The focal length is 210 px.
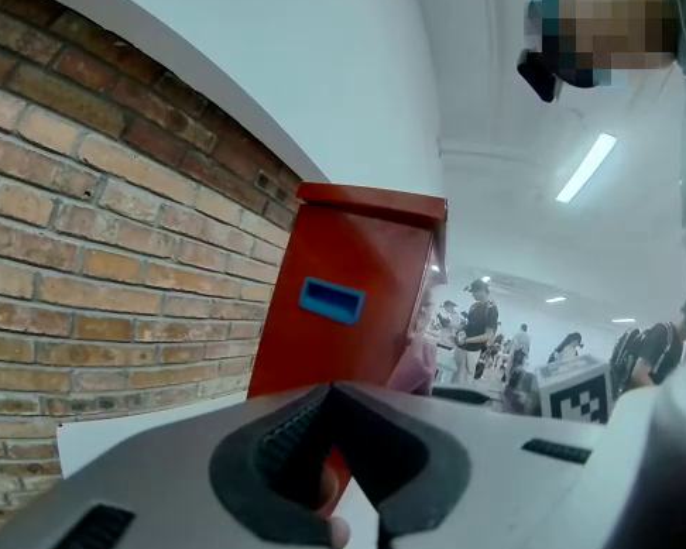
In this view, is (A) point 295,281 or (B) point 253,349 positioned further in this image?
(B) point 253,349

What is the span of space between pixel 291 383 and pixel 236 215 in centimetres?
41.1

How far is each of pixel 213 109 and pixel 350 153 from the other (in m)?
0.383

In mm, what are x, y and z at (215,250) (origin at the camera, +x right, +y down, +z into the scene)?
(-294, -56, 444)

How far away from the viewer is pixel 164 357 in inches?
14.47

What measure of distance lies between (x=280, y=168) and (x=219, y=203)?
0.209 meters

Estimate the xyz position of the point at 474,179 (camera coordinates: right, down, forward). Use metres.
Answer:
(1.714, -1.224, 2.408)

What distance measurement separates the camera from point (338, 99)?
0.461 m

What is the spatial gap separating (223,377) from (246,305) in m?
0.227

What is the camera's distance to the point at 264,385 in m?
0.256

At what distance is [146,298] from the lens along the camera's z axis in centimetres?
32.1

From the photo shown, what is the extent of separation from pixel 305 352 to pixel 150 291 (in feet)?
1.144

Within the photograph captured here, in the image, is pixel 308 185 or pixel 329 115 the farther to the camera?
pixel 329 115

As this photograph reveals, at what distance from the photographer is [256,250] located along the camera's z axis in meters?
0.551

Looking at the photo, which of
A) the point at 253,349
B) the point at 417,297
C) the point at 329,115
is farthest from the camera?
the point at 253,349

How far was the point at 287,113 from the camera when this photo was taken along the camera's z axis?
0.351 meters

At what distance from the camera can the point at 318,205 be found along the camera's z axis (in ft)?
0.892

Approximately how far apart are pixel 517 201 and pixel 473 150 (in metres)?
1.179

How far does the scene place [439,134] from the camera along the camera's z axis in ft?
6.385

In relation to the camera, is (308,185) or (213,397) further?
(213,397)

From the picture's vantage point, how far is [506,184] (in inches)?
87.37

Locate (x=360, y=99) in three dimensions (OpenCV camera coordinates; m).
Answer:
(0.059, -0.538, 0.549)

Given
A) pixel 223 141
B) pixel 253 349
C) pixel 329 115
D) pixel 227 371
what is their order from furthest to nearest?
pixel 253 349, pixel 227 371, pixel 329 115, pixel 223 141
